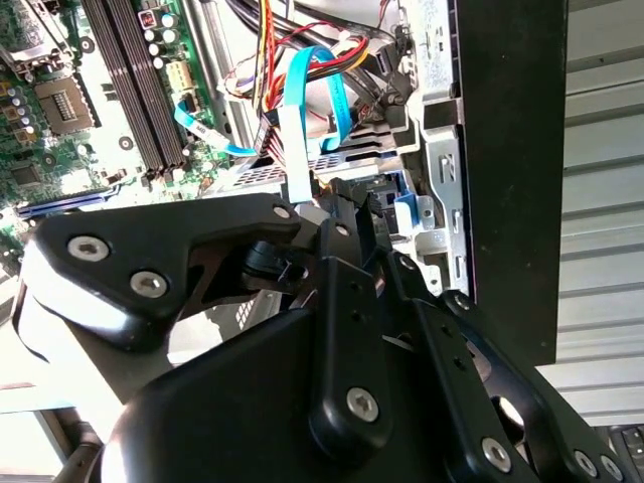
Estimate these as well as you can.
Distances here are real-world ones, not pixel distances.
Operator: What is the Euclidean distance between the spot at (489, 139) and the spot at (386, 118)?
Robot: 138 mm
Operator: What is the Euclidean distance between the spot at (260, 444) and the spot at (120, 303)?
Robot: 32 mm
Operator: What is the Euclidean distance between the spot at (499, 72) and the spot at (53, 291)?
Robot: 143 mm
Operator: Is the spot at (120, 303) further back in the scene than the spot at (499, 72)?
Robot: no
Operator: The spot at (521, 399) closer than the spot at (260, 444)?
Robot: no
